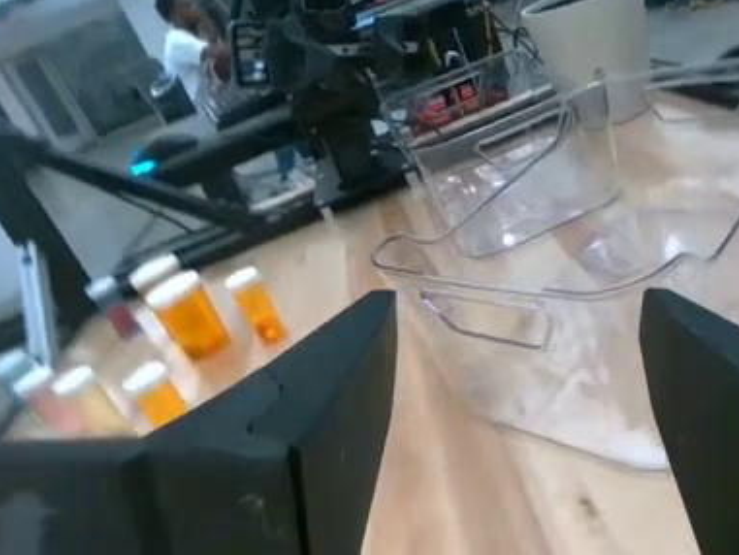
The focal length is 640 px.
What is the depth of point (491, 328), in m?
0.285
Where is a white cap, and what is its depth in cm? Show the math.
Position in the image: (179, 286)
Edge pixels: (150, 304), (197, 276)
Apparent size = sqrt((197 - 150)^2 + (304 - 276)^2) = 55 px
Physical size: about 4.2 cm
Depth = focal length * physical size / apparent size = 640 * 4.2 / 55 = 48.9 cm
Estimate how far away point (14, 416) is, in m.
0.537
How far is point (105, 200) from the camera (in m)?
0.730
